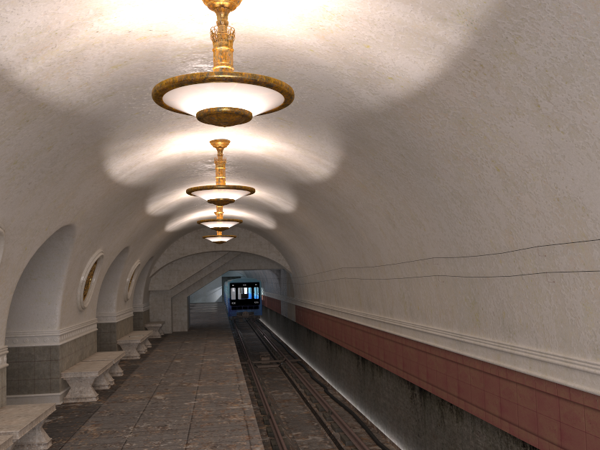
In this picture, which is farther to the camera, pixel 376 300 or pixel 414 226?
pixel 376 300

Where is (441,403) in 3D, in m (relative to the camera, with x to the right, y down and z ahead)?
(1.97, 2.48, 8.80)

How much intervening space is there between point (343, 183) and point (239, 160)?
216 centimetres

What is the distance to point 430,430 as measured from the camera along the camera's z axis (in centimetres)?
931

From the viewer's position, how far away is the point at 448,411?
8.55 meters

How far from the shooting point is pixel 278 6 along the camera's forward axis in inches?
189

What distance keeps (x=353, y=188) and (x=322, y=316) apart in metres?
9.17

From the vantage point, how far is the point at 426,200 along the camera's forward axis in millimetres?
7428

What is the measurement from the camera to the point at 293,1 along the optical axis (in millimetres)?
4693

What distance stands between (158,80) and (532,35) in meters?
3.70

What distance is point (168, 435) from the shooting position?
8.15 m

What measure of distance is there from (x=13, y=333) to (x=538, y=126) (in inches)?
359

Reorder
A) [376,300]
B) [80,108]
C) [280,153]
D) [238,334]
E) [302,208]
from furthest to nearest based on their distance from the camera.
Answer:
[238,334], [302,208], [376,300], [280,153], [80,108]

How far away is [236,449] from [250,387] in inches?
418

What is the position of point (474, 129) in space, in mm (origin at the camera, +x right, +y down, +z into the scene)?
(1462, -796, 5336)

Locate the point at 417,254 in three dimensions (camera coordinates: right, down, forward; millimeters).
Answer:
(1625, 412, 8763)

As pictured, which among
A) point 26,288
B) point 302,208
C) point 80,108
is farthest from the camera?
point 302,208

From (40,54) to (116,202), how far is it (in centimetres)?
626

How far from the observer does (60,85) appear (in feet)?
17.6

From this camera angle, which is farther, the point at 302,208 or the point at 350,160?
the point at 302,208

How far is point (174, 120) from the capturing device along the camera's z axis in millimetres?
7865

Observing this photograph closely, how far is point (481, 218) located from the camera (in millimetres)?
6356
